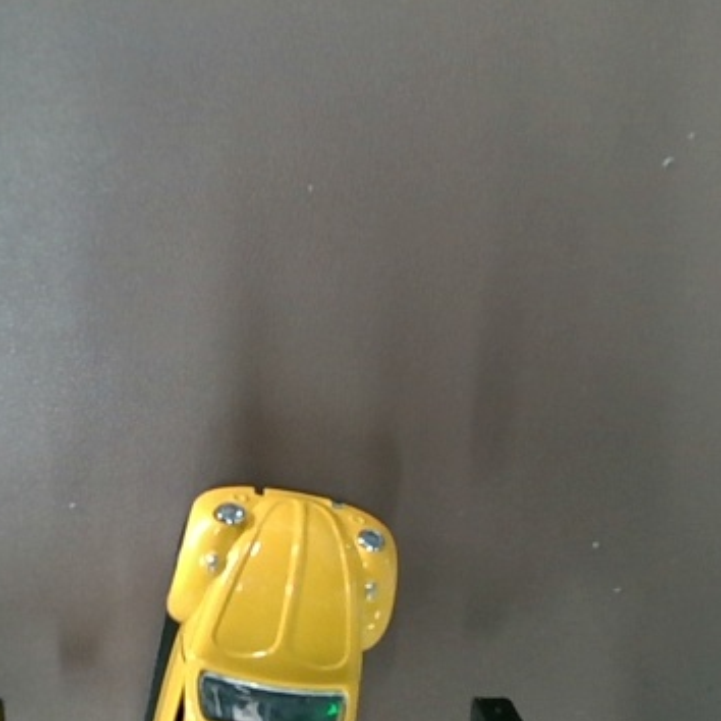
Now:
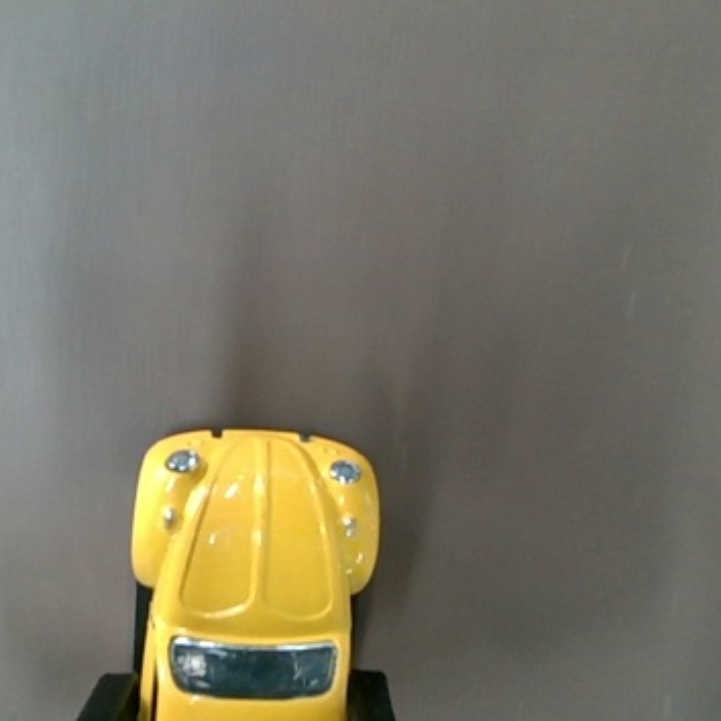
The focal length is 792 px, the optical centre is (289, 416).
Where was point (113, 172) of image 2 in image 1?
out of view
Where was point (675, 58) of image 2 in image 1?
[538, 573]
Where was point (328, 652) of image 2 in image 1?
moved
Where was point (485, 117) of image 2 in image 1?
[383, 642]
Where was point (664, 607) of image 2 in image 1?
out of view
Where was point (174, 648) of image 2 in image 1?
moved
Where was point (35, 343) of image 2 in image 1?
out of view
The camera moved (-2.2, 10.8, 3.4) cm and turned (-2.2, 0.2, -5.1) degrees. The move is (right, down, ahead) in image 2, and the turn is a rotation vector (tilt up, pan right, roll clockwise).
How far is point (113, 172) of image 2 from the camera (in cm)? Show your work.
Match in image 1: out of view, so can't triangulate
Depth ≈ 15.2 cm
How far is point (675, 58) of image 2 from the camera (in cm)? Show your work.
Match in image 1: (538, 573)
Lens distortion: small
Corrected for the turn = (538, 573) rotated by (2.2, -0.2, 5.1) degrees = (520, 563)
Disparity in y = 563 - 58 = 505 px
Pixels from centre = 563 - 416 = 147 px
Depth = (focal length * move down - pixels from centre * move ahead) / disparity = (792 * 10.8 - 147 * 3.4) / 505 = (8553.6 - 499.8) / 505 = 8053.8 / 505 = 15.9 cm
